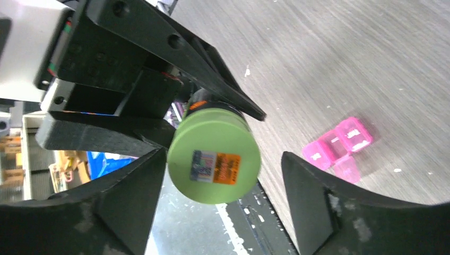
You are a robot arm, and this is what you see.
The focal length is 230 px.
<question>Quick sanity check: is the pink pill box @ <327, 152> closer than 5 inches to the end effector tips?</question>
<answer>no</answer>
<question>What distance lies between the label @ <214, 169> and the tips of the gripper?</question>
<answer>around 1.0 inches</answer>
<question>What is the fingertip distance to the green bottle @ <214, 154>?</question>
<answer>around 1.1 inches</answer>
